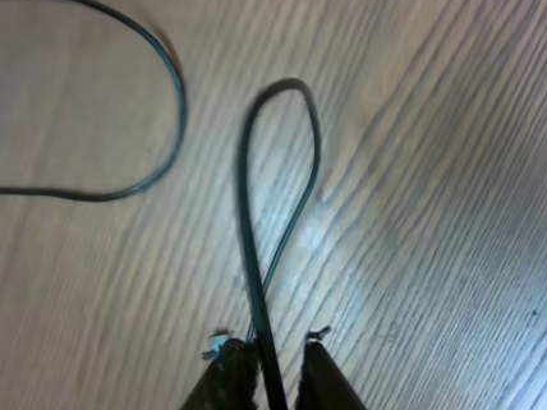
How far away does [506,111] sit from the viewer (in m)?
0.247

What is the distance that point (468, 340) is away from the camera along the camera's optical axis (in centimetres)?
26.4

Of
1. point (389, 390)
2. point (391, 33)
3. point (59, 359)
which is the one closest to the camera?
point (391, 33)

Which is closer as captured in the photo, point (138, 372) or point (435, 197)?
point (435, 197)

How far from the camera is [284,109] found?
0.273m

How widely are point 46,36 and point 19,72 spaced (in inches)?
1.34

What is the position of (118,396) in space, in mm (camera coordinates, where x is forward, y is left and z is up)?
(317, 119, -147)

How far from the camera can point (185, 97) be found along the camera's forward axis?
0.286 meters

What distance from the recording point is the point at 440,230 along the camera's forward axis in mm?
261

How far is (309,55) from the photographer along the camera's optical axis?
26.7cm

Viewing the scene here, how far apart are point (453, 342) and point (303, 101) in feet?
0.607

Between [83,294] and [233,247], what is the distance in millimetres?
124

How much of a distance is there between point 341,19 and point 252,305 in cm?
19.8

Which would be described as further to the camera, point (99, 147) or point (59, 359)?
point (59, 359)

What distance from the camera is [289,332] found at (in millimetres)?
286

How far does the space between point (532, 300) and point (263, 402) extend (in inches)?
7.56

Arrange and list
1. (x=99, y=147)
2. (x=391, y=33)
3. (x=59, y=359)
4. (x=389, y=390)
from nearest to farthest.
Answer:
(x=391, y=33) → (x=389, y=390) → (x=99, y=147) → (x=59, y=359)

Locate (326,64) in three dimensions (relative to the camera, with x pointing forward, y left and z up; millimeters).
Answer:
(265, -34, 90)

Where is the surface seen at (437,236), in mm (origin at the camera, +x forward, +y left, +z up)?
(262, -105, -20)

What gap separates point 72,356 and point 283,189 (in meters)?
0.211

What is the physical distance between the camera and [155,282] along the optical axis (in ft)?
0.992

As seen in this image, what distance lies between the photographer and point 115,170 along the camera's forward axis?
30.0cm

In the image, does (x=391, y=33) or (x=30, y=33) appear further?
(x=30, y=33)
